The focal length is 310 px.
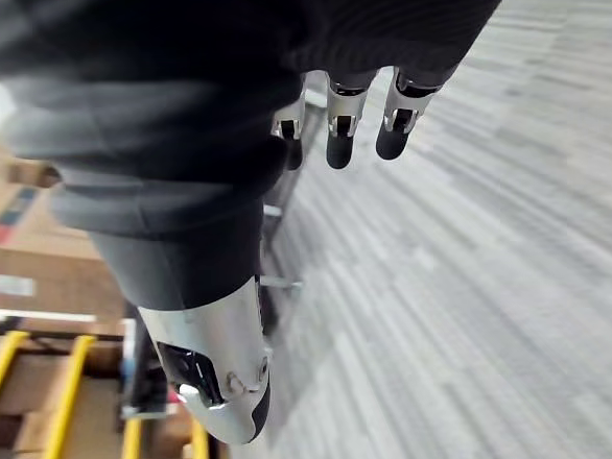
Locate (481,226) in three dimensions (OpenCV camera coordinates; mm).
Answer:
(428, -7, 792)

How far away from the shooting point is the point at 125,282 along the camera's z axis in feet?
0.207

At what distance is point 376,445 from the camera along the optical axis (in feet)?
3.433

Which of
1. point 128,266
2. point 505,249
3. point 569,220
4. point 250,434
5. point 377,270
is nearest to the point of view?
point 128,266

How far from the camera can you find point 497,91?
0.800m

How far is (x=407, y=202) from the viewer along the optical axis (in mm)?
1033

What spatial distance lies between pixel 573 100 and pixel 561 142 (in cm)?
8.3

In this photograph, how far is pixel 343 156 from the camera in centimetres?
18.4

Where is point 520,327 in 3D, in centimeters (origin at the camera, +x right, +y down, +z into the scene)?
(45.0, 20.5, 68.2)

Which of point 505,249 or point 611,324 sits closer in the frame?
point 611,324

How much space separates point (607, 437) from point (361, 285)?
758 millimetres

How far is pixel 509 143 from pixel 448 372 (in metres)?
0.581

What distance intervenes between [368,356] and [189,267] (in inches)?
46.78

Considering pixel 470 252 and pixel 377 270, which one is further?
pixel 377 270

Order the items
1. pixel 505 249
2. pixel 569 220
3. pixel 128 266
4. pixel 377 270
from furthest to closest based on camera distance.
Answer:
pixel 377 270 > pixel 505 249 > pixel 569 220 > pixel 128 266

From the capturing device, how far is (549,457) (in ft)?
1.970

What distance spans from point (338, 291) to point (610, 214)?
93.6cm

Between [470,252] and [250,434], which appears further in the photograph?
[470,252]

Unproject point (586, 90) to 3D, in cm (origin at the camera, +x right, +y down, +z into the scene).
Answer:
(54.2, -27.0, 63.5)

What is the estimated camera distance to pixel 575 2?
66.8cm

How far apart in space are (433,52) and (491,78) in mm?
929

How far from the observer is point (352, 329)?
1.246m

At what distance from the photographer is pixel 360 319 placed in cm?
119.9
